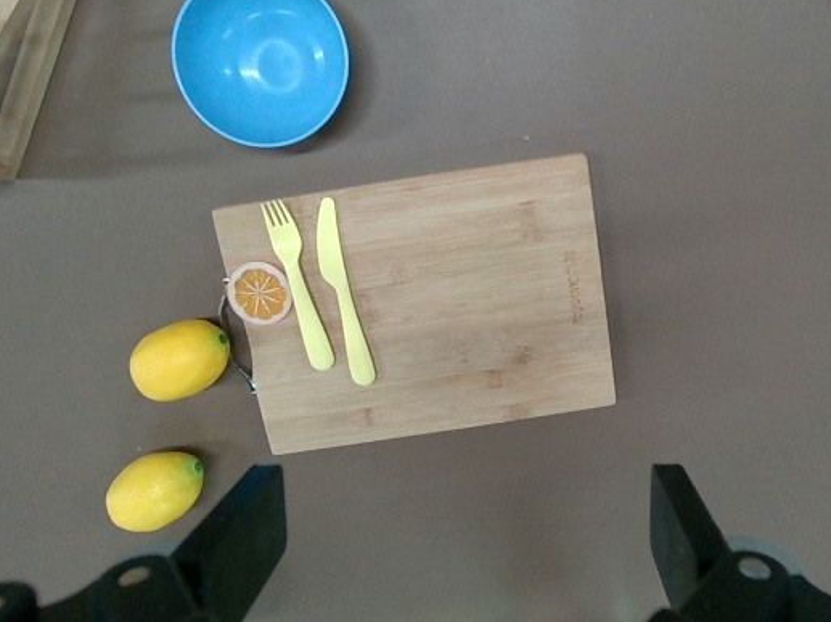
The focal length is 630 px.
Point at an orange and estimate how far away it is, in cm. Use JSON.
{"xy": [257, 285], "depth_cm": 54.8}
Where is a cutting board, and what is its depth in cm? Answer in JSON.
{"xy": [473, 264], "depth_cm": 55.5}
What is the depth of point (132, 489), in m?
0.546
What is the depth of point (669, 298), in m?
0.580
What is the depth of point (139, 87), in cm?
52.9
